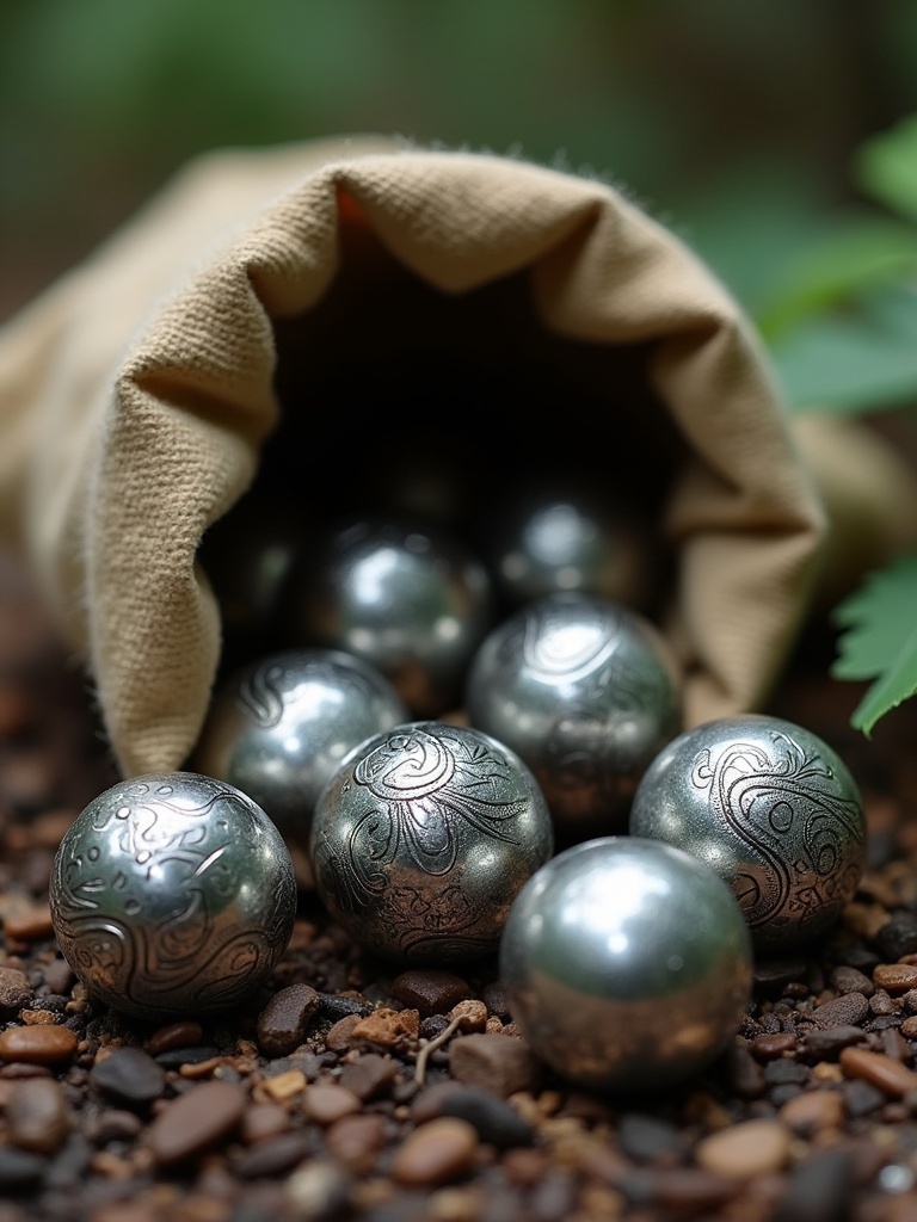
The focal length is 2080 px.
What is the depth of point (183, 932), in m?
0.291
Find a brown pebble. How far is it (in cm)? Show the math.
Position in the image: (196, 1122)
Endpoints: (153, 1153), (241, 1090)
Span in pixels = sqrt((241 - 153)**2 + (1153 - 1090)**2) = 108 px
True span ~ 1.4 cm
Depth = focal length * true span / span in pixels = 2080 * 1.4 / 108 = 27.0 cm
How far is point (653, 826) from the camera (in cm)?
31.5
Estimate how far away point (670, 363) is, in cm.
37.0
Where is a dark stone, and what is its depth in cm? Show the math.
Position in the image: (129, 1077)
Endpoints: (92, 1069), (164, 1084)
Span in pixels = sqrt((164 - 92)**2 + (1084 - 1069)**2) = 74 px
True span ~ 1.0 cm
Depth = focal length * true span / span in pixels = 2080 * 1.0 / 74 = 28.1 cm
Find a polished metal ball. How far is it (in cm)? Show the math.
Position in the image: (172, 895)
Endpoints: (165, 1017), (180, 772)
Span in pixels = sqrt((180 - 165)**2 + (1017 - 772)**2) = 245 px
True span ~ 3.5 cm
Depth = focal length * true span / span in pixels = 2080 * 3.5 / 245 = 29.7 cm
